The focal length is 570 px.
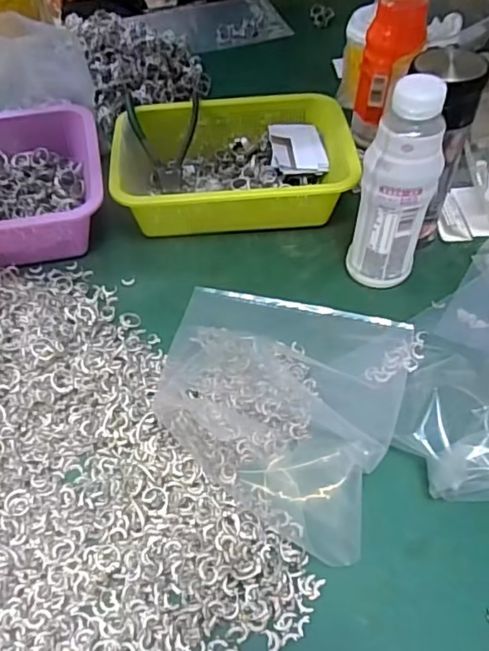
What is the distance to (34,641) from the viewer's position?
366 millimetres

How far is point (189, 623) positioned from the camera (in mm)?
376

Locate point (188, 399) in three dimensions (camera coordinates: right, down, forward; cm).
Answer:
(-5.0, 6.6, 48.6)

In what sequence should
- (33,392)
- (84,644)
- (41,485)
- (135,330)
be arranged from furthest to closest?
(135,330) → (33,392) → (41,485) → (84,644)

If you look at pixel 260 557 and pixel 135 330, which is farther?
pixel 135 330

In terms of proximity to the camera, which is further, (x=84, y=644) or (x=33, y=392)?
(x=33, y=392)

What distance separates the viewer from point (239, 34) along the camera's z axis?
1001 millimetres

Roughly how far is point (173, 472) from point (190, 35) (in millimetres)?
824

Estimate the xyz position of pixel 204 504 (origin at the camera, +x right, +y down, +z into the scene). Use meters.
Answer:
(-0.032, 0.141, 0.432)

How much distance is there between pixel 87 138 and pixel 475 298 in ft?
1.51

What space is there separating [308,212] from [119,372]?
11.91 inches

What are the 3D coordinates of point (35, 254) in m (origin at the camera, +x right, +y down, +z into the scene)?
(-0.228, -0.075, 0.607)

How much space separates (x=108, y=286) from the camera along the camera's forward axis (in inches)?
24.04

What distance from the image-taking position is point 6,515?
1.384 feet

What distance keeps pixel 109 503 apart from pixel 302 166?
444 mm

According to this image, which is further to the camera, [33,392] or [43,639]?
[33,392]

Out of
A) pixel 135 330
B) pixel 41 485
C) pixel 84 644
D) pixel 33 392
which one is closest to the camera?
pixel 84 644

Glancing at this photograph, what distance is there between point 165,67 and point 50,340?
0.54m

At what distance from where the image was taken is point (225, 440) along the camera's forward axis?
46.9 centimetres

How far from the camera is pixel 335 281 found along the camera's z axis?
62.5 cm

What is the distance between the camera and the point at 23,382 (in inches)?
19.65

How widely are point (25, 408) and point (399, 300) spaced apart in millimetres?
384

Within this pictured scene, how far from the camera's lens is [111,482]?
450mm
